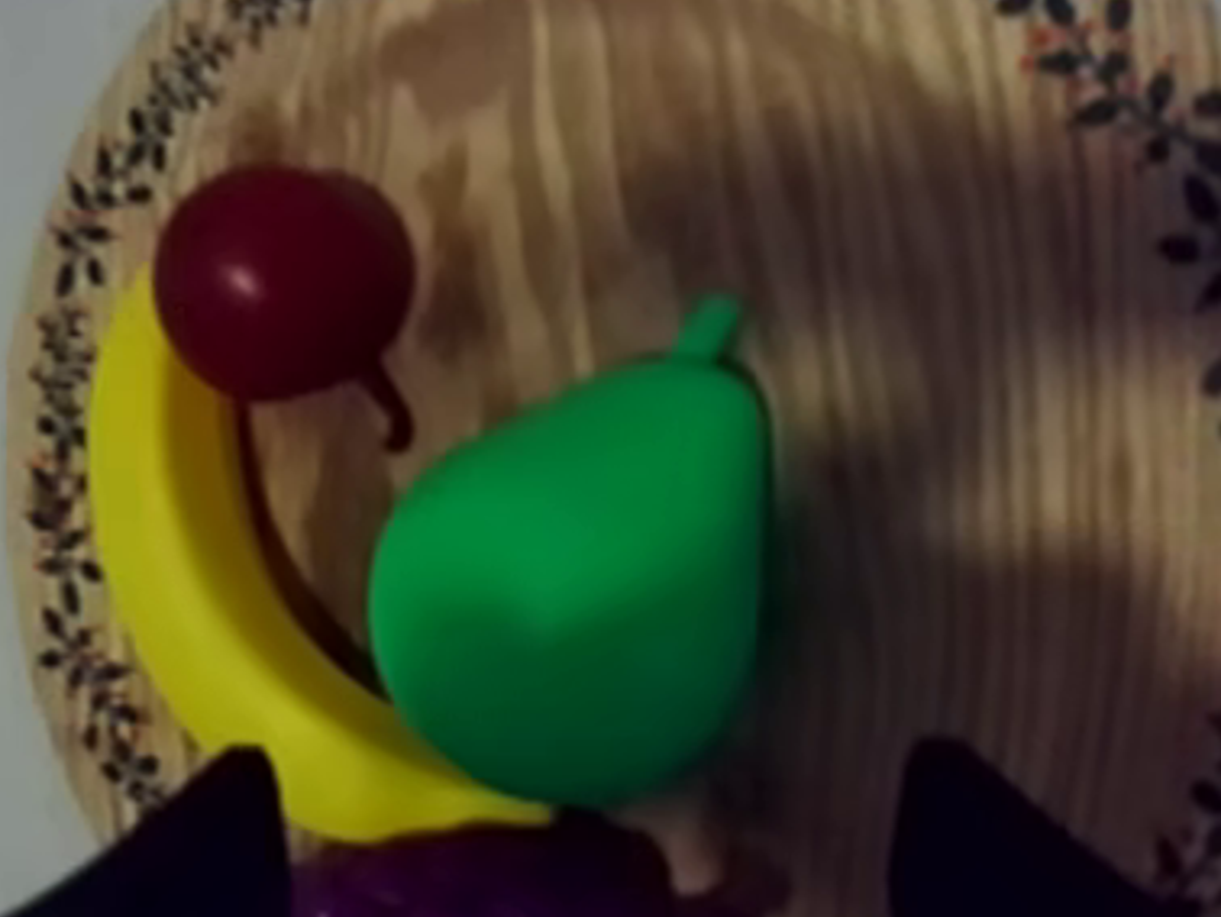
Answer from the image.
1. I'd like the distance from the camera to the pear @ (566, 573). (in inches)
7.5
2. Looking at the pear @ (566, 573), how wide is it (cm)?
7.0
